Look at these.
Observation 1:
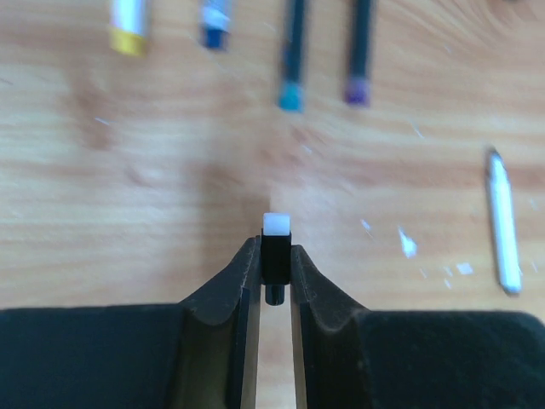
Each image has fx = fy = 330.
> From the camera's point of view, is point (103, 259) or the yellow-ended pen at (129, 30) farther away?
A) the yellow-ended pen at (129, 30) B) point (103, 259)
B)
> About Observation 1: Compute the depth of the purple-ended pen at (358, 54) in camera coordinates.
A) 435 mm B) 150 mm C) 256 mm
B)
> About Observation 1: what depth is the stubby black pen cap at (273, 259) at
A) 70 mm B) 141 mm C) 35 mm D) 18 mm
B)
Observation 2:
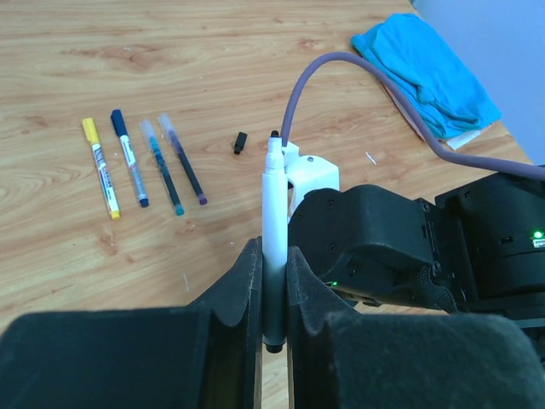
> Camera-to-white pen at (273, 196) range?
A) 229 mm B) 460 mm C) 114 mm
C)
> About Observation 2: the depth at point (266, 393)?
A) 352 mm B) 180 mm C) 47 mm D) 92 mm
A)
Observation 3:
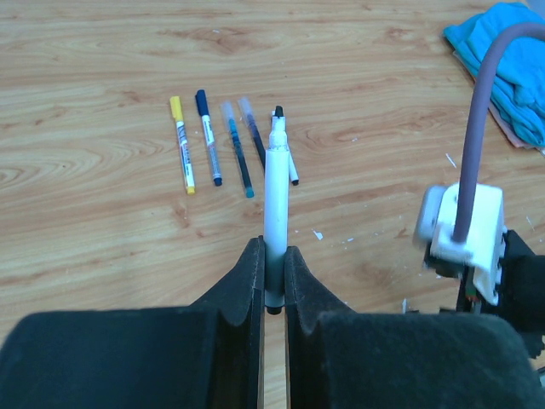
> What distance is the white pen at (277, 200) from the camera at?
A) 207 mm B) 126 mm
B)
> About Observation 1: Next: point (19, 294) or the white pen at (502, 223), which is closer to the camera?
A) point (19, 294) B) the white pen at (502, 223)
A)
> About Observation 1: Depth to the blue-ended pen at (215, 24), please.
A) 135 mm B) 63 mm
A)
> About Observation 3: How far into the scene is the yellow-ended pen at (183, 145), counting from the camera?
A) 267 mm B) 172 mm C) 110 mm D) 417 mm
D)
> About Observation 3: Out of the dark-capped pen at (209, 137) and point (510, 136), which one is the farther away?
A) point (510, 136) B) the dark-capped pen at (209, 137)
A)
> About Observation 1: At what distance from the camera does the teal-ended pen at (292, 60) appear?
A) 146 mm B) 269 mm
A)
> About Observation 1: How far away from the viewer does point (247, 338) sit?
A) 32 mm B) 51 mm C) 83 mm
C)
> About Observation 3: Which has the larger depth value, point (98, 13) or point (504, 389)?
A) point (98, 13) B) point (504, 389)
A)
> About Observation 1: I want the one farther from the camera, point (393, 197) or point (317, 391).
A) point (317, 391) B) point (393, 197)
B)
